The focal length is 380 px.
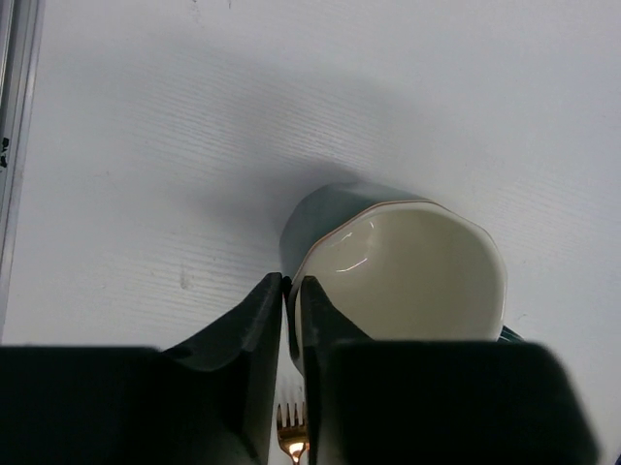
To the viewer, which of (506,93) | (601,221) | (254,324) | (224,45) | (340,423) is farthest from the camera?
(601,221)

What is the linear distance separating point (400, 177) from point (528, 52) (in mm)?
106

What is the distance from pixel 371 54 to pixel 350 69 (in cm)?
1.4

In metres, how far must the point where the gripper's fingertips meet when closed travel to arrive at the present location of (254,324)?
0.06

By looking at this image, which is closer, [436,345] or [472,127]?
[436,345]

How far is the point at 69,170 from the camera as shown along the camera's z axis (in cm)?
21.2

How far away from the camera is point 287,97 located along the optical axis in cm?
21.6

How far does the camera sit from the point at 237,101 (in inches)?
8.38

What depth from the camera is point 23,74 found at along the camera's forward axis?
0.649ft

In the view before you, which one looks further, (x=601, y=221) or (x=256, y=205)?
(x=601, y=221)

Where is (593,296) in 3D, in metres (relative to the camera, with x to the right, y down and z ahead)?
(0.212, 0.043, 0.278)

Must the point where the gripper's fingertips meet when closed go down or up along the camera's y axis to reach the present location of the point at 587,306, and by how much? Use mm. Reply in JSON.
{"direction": "down", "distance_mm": 34}

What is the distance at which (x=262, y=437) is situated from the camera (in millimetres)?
83

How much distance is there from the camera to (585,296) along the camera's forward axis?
277 millimetres

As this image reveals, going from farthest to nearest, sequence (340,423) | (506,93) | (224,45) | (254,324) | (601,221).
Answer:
(601,221) > (506,93) > (224,45) > (254,324) > (340,423)

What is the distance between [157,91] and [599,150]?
0.28 metres

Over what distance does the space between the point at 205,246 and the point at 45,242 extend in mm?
92

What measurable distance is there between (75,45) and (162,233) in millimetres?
109

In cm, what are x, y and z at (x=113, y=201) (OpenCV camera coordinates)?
(-11.3, -2.2, 21.9)

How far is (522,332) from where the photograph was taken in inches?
10.96

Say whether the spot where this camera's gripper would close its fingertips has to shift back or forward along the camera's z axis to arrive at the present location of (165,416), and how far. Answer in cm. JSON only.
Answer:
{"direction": "back", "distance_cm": 11.3}

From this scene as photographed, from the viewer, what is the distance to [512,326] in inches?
10.86

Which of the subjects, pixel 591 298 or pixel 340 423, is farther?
pixel 591 298

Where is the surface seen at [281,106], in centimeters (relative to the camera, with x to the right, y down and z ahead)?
(-1.4, -7.6, 21.7)

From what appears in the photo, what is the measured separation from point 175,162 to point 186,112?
1.12 inches

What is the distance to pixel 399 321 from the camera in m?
0.19

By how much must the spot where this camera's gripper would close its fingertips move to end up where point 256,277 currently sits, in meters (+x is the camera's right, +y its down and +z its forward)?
(-0.026, 0.008, 0.092)
